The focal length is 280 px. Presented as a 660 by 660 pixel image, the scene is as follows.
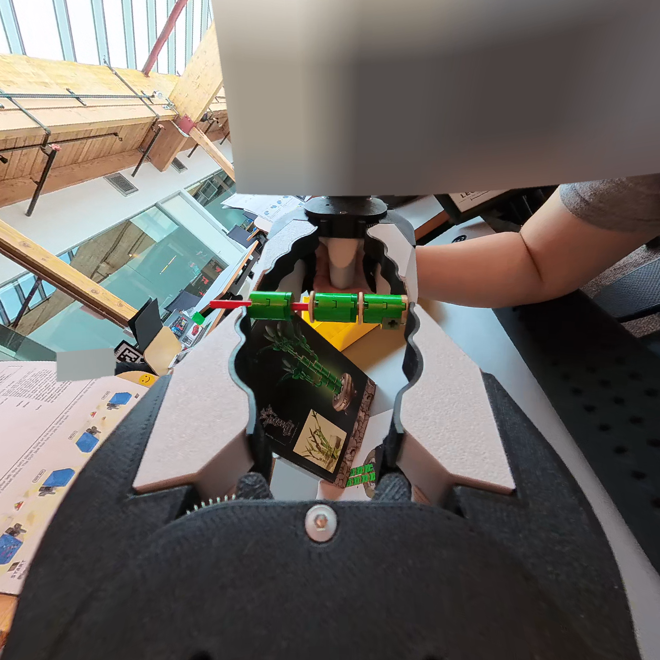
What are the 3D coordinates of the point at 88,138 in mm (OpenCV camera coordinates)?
(-3854, -3063, 4425)

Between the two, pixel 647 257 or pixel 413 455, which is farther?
pixel 647 257

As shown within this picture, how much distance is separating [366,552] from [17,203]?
5.92 meters

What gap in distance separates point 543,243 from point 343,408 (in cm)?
35.4

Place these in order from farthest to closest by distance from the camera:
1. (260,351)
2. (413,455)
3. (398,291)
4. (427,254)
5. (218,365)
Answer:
(260,351), (427,254), (398,291), (218,365), (413,455)

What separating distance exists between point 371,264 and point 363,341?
432 millimetres

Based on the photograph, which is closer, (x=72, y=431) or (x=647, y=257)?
(x=72, y=431)

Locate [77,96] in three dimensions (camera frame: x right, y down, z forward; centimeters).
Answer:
(-332.1, -307.3, 363.7)

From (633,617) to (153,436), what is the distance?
0.35 metres

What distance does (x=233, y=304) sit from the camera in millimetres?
150

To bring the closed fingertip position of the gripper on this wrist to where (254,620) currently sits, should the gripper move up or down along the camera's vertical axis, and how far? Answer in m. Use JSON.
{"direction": "down", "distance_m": 0.056}

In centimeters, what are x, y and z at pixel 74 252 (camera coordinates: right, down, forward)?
(-385.7, -116.6, 418.4)

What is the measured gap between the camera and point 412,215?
867 millimetres

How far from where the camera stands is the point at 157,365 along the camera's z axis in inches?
72.50

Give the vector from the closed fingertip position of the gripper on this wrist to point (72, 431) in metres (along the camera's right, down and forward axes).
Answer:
(-0.398, 0.171, 0.275)

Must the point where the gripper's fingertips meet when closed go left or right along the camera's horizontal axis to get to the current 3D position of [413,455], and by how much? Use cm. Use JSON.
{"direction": "right", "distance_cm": 2.1}

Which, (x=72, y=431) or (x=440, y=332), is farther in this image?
(x=72, y=431)

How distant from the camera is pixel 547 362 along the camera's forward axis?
13.12 inches

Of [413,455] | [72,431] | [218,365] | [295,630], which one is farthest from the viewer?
[72,431]

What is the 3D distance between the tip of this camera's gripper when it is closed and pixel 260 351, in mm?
253

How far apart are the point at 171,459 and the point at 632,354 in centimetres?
41.0

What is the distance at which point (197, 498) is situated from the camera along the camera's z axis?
0.06 m

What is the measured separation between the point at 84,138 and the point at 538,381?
650.4 cm

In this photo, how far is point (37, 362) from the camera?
49.2 centimetres

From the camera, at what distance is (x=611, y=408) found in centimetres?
26.8

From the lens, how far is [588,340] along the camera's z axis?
0.32m

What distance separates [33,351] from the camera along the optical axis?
341.0cm
